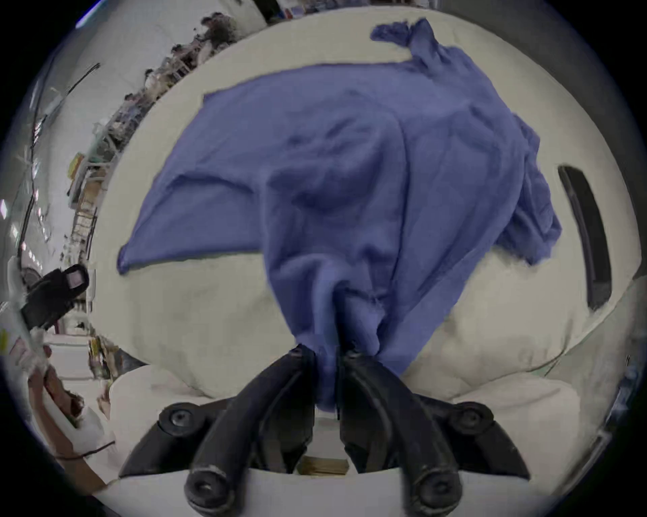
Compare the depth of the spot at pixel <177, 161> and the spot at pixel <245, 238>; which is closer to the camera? The spot at pixel <245, 238>
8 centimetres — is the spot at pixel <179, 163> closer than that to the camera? No
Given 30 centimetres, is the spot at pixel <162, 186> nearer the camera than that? Yes
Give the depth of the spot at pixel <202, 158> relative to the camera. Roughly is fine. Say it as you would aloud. Thirteen centimetres
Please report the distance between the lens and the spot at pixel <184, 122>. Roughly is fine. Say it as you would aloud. Twenty-three centimetres
